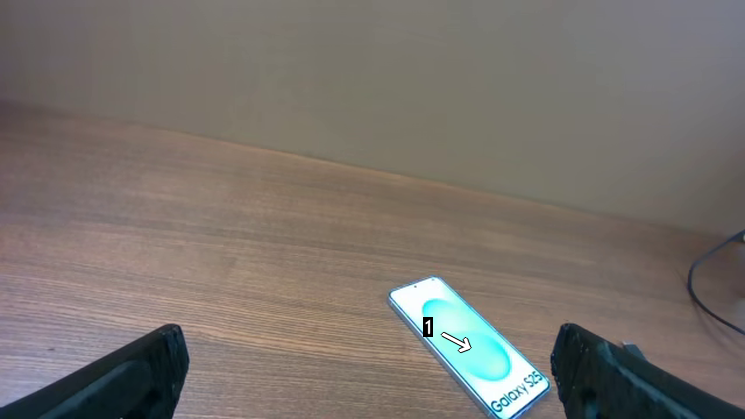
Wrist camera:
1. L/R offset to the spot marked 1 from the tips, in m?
Estimate: 0.083 m right.
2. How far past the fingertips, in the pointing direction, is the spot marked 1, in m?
0.171 m more.
